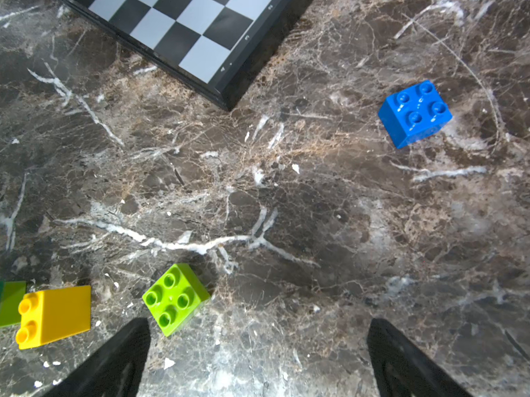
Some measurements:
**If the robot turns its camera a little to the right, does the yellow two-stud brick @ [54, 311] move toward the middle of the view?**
no

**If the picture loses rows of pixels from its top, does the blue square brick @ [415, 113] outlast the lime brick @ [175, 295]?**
no

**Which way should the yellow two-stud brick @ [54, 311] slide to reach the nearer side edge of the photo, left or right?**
left

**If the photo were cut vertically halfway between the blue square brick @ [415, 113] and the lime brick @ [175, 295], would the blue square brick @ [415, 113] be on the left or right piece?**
right

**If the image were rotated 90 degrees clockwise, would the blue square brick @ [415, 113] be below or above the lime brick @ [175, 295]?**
below

